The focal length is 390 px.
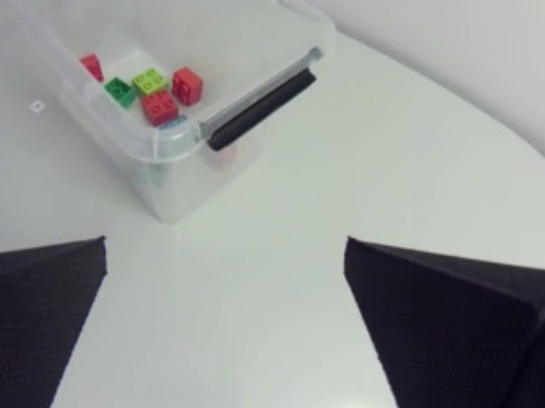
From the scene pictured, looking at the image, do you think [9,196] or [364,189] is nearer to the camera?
[9,196]

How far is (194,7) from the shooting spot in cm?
35.8

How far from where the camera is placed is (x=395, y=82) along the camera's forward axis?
0.533 metres

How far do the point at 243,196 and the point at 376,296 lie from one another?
31.7 cm

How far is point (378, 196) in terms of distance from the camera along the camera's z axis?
43.4 cm

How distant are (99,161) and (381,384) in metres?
0.363

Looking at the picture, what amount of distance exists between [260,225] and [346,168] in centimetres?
12.6

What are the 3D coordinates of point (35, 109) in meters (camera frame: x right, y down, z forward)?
(-0.282, -0.106, 0.399)

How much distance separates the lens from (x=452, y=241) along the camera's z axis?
1.390ft

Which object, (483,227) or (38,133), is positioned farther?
(483,227)

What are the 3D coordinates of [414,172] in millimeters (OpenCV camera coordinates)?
(174, -35, 460)

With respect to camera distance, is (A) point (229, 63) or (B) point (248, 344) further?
(A) point (229, 63)

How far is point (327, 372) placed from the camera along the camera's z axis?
33.5cm

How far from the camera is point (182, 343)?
0.324 m

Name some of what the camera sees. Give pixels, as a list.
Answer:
- clear plastic container (127, 2)

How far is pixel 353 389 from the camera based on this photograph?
1.085 ft

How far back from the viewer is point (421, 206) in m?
0.438

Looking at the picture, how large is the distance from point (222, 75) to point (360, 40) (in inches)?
11.41
